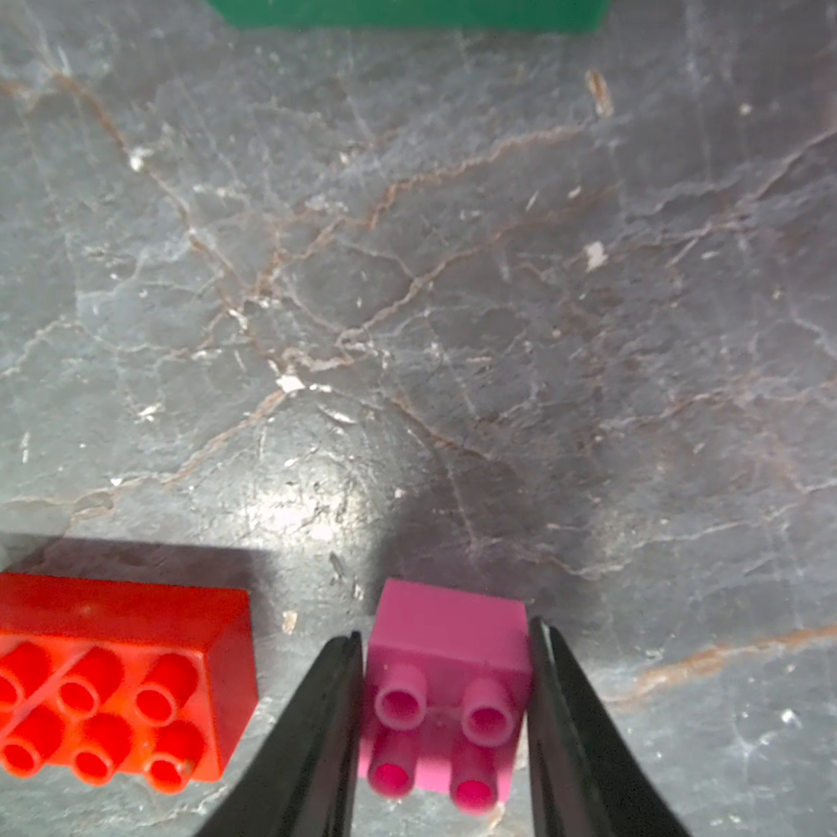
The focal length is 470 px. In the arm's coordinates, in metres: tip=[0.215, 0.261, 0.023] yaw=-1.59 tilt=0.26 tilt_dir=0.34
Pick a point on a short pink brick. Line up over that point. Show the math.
Short pink brick: pixel (450, 725)
Going straight down, the gripper lands at: (461, 677)
Offset right in the image ~ -0.001 m
Offset up in the image ~ -0.002 m
Image right, in the arm's axes = (cos(yaw), sin(yaw)) = (cos(-1.59), sin(-1.59)) = (-0.019, -1.000)
Image up, in the arm's axes = (-sin(yaw), cos(yaw)) = (1.000, -0.019)
Move = offset right * image right + offset up * image up = -0.001 * (-0.019, -1.000) + (-0.002) * (1.000, -0.019) = (-0.002, 0.001) m
New position = tip + move = (0.215, 0.261) + (-0.002, 0.001) = (0.213, 0.262) m
Length of the move = sqrt((-0.002)**2 + 0.001**2) = 0.002 m
Lined up to begin with (within 0.02 m)? 0.002 < 0.02, so yes
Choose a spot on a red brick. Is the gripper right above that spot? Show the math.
Red brick: pixel (89, 682)
Going straight down, the gripper lands at: (461, 677)
Offset right in the image ~ -0.073 m
Offset up in the image ~ 0.000 m
Image right, in the arm's axes = (cos(yaw), sin(yaw)) = (cos(-1.59), sin(-1.59)) = (-0.019, -1.000)
Image up, in the arm's axes = (-sin(yaw), cos(yaw)) = (1.000, -0.019)
Move = offset right * image right + offset up * image up = -0.073 * (-0.019, -1.000) + 0.000 * (1.000, -0.019) = (0.001, 0.073) m
New position = tip + move = (0.215, 0.261) + (0.001, 0.073) = (0.216, 0.334) m
Length of the move = sqrt(0.001**2 + 0.073**2) = 0.073 m
Lined up (within 0.02 m)? 0.073 >= 0.02, so no
